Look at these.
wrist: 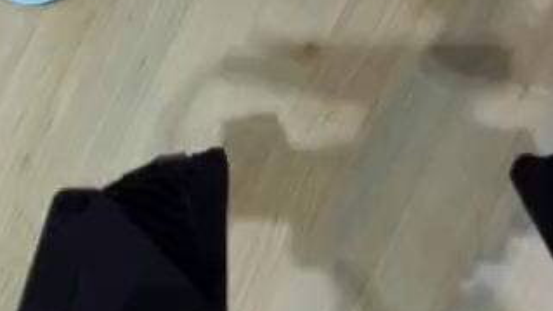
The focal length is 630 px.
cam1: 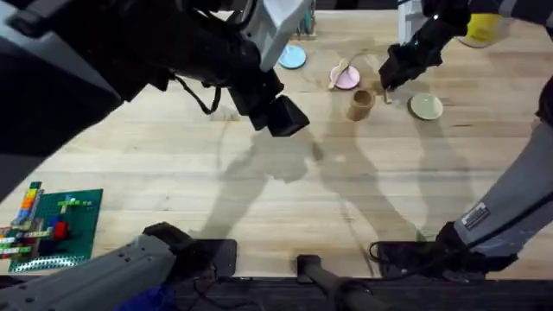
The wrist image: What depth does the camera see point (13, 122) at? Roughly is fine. That's 422 millimeters.
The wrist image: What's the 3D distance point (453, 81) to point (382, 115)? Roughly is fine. Roughly 48 millimeters in a straight line.
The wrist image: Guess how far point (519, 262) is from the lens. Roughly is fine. It's roughly 395 millimeters from the lens.
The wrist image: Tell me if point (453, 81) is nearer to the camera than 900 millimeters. Yep
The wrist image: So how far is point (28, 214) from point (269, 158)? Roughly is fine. ~170 millimeters
